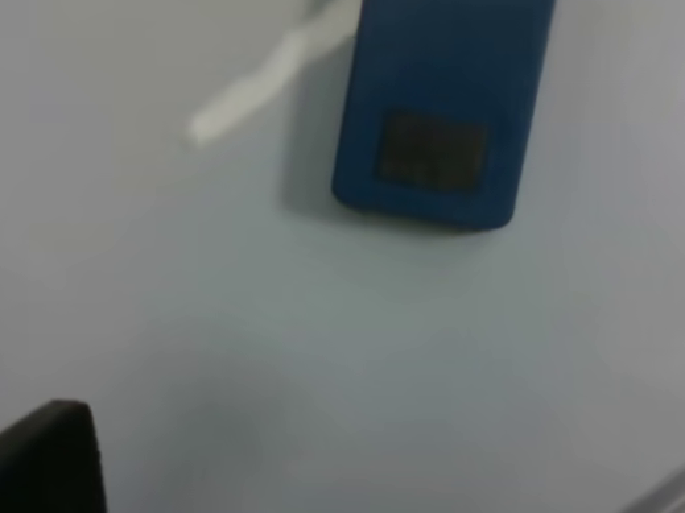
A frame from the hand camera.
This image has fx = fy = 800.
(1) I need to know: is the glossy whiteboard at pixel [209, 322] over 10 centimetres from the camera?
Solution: yes
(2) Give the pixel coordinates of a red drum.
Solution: I can't spot any red drum.
